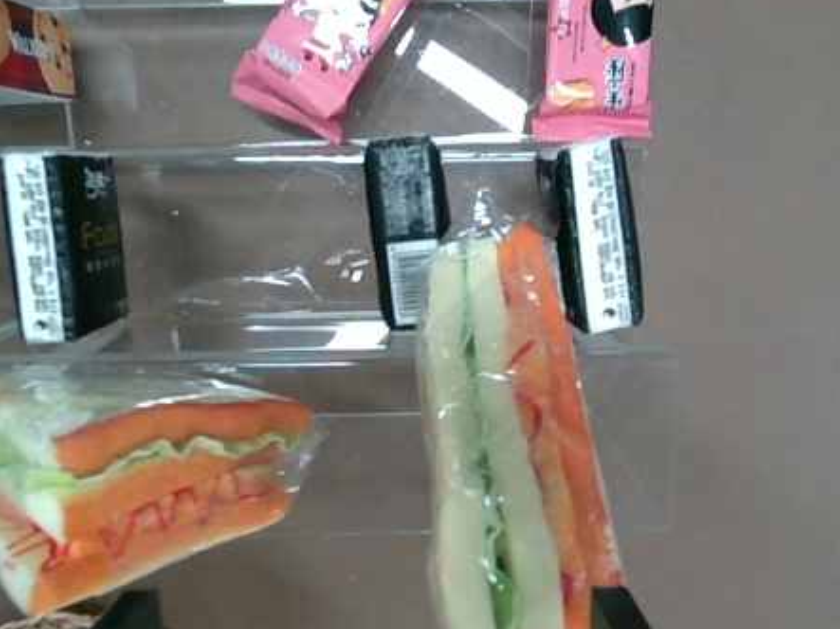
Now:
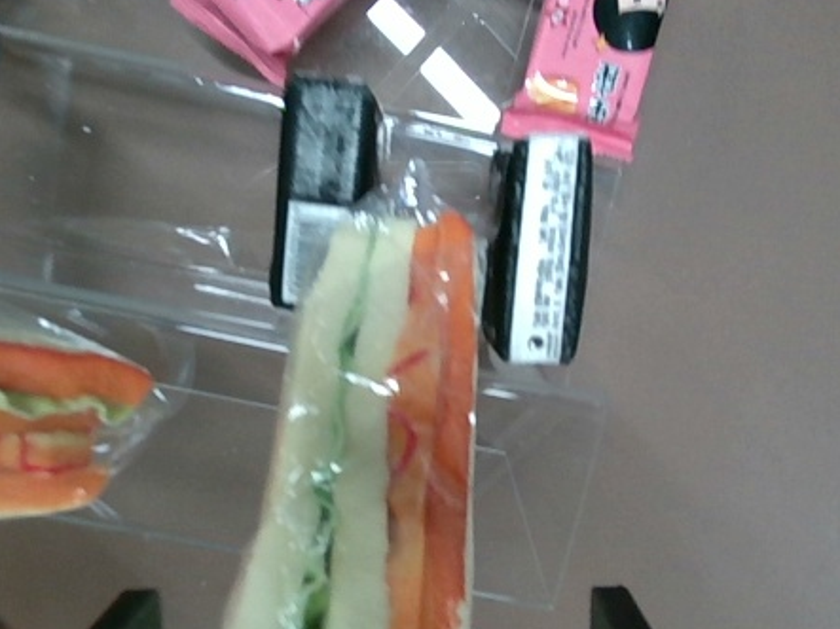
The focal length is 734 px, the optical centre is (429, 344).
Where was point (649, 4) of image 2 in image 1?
[639, 0]
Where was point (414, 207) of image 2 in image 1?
[488, 226]
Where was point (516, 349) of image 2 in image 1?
[594, 322]
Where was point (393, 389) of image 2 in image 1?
[513, 376]
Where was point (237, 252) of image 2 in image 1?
[323, 289]
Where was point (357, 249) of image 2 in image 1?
[455, 272]
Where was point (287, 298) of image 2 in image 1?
[400, 321]
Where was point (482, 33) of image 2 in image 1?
[494, 49]
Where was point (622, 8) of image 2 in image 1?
[616, 8]
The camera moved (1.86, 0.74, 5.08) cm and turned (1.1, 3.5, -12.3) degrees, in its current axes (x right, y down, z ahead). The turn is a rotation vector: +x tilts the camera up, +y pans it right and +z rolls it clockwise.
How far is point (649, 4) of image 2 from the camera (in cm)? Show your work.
Match in image 1: (639, 0)
Lens distortion: small
Corrected for the turn = (639, 0) rotated by (-1.1, -3.5, 12.3) degrees = (655, 69)
Disparity in y = 69 − 4 = 65 px
Pixels from centre = 69 − 344 = -275 px
Depth = (focal length × move down − pixels from centre × move ahead) / disparity = (734 × 0.74 − (-275) × 5.08) / 65 = (543.16 − (-1397)) / 65 = 1940.16 / 65 = 29.8 cm
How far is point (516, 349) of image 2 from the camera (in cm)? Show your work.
Match in image 1: (594, 322)
Lens distortion: small
Corrected for the turn = (594, 322) rotated by (-1.1, -3.5, 12.3) degrees = (547, 367)
Disparity in x = 547 − 516 = 31 px
Pixels from centre = 547 − 429 = 118 px
Depth = (focal length × move right − pixels from centre × move ahead) / disparity = (734 × 1.86 − 118 × 5.08) / 31 = (1365.24 − 599.44) / 31 = 765.8 / 31 = 24.7 cm
